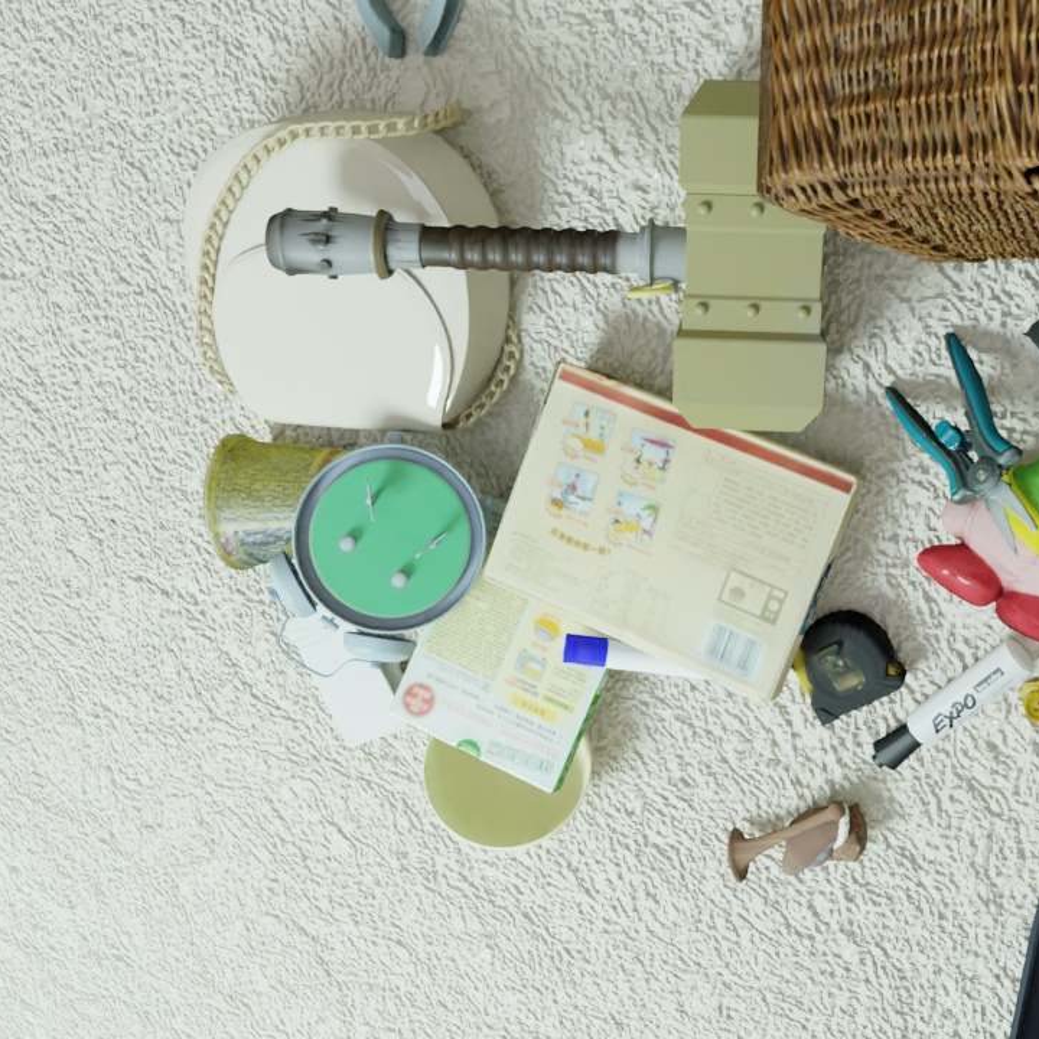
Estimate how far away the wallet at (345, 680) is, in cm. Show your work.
Opposite edges: (345, 630), (345, 744)
True span ~ 8.7 cm
Apparent span = 744 - 630 = 114 px
Focal length ~ 1320 px
Distance = focal length * true span / apparent span = 1320 * 8.7 / 114 = 100.7 cm
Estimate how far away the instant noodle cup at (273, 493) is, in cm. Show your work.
Opposite edges: (211, 454), (343, 454)
True span ~ 9.4 cm
Apparent span = 343 - 211 = 132 px
Distance = focal length * true span / apparent span = 1320 * 9.4 / 132 = 94.0 cm
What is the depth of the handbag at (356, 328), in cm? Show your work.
Opposite edges: (191, 275), (510, 277)
True span ~ 21.3 cm
Apparent span = sqrt((510 - 191)**2 + (277 - 275)**2) = 319 px
Distance = focal length * true span / apparent span = 1320 * 21.3 / 319 = 88.1 cm
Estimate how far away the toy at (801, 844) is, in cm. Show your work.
Opposite edges: (728, 859), (867, 825)
True span ~ 9.8 cm
Apparent span = sqrt((867 - 728)**2 + (859 - 825)**2) = 143 px
Distance = focal length * true span / apparent span = 1320 * 9.8 / 143 = 90.5 cm
